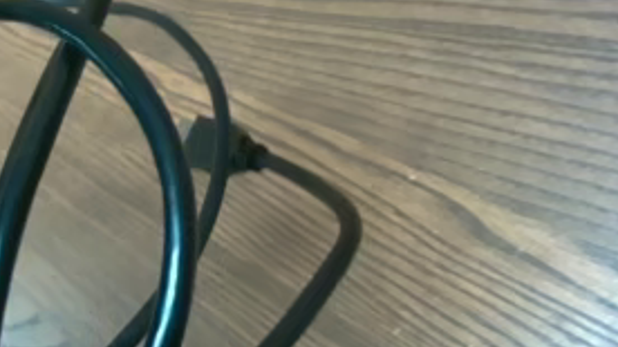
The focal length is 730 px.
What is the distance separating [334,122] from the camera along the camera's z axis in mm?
345

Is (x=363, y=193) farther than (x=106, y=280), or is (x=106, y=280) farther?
(x=106, y=280)

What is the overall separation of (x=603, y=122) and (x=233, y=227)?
168 millimetres

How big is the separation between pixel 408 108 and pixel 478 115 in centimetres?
3.1

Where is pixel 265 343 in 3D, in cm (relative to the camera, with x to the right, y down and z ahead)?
(-2.0, 7.5, 31.9)

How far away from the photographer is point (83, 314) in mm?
389

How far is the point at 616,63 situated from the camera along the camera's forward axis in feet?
0.96

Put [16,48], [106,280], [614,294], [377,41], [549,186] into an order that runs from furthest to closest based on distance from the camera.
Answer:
[16,48]
[106,280]
[377,41]
[549,186]
[614,294]

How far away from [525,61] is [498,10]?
0.091 ft

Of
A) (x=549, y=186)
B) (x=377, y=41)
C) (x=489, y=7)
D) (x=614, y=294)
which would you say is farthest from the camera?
(x=377, y=41)

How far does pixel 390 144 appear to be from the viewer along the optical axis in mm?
328

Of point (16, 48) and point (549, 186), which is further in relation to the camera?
point (16, 48)

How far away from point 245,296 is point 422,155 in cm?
10.4

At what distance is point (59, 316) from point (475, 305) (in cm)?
23.4

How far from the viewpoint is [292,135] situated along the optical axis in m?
0.35

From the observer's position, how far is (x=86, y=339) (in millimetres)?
383

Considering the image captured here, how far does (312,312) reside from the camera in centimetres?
31.4

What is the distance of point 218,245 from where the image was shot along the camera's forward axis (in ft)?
1.17

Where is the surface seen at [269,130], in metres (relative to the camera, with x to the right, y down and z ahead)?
(-0.020, -0.021, 0.361)

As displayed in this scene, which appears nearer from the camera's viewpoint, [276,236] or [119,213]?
[276,236]

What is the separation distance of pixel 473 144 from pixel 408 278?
0.06 m

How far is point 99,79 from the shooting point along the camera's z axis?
0.43 meters

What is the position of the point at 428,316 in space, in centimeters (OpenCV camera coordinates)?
(4.7, 5.8, 29.8)
